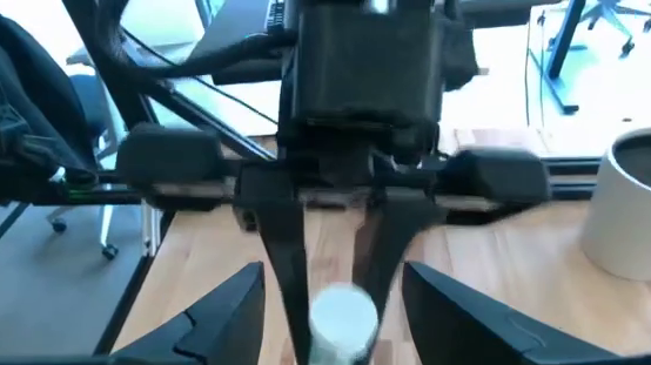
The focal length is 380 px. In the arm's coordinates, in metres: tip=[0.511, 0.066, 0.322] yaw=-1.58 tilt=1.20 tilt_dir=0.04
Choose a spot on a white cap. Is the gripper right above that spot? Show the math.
White cap: at (341, 310)
Going straight down, the gripper lands at: (347, 350)
Error right in the picture ≈ 0.000 m
Error up in the picture ≈ 0.015 m
Picture right, in the arm's axes = (cos(yaw), sin(yaw)) = (cos(-1.58), sin(-1.58)) = (-0.009, -1.000)
Picture up, in the arm's axes = (-sin(yaw), cos(yaw)) = (1.000, -0.009)
Move = error right · picture right + error up · picture up = 0.000 · (-0.009, -1.000) + 0.015 · (1.000, -0.009) = (0.015, 0.000) m
Goal = tip + move = (0.511, 0.066) + (0.015, 0.000) = (0.526, 0.066) m
Length of the move = √(0.015² + 0.000²) = 0.015 m
Lined up (within 0.02 m)? 0.015 < 0.02, so yes
